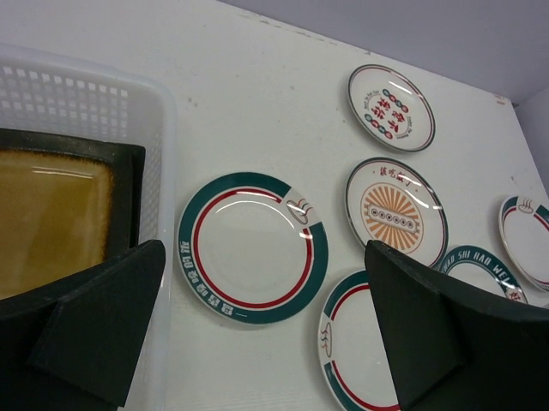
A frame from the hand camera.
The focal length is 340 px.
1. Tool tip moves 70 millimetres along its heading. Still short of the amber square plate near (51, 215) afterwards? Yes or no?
yes
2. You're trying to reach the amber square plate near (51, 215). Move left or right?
left
